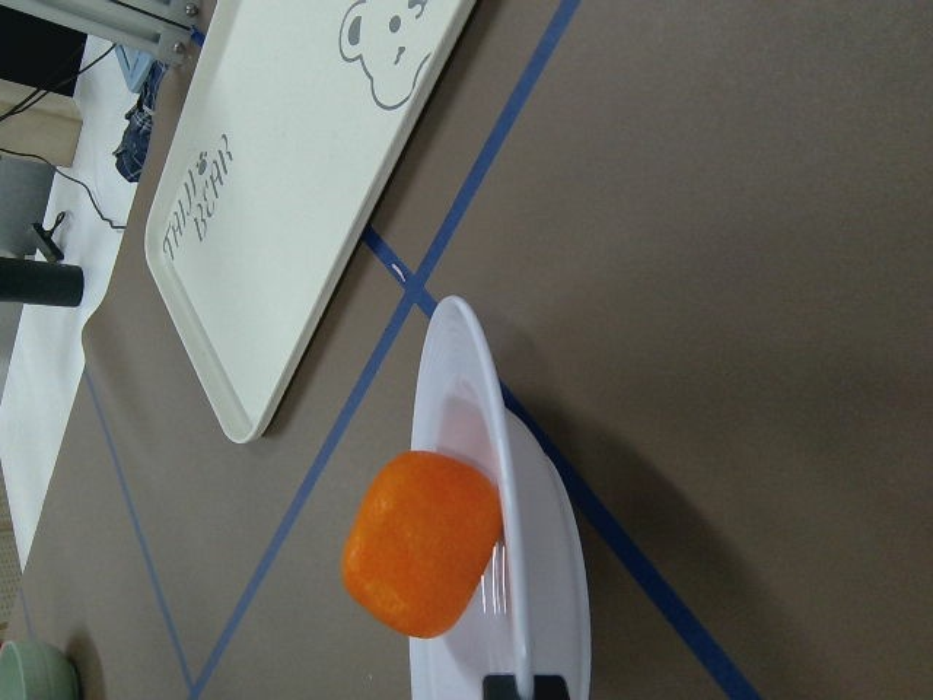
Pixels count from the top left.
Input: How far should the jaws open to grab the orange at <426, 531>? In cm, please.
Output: 4.3cm
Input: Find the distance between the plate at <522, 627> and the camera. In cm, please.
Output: 14.7cm
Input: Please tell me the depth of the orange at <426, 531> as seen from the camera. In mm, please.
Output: 208mm
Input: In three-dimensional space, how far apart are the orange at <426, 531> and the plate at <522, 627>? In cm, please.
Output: 6.6cm
